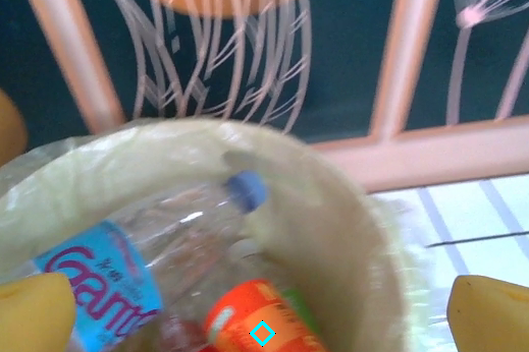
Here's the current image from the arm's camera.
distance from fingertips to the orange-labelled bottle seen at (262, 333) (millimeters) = 179
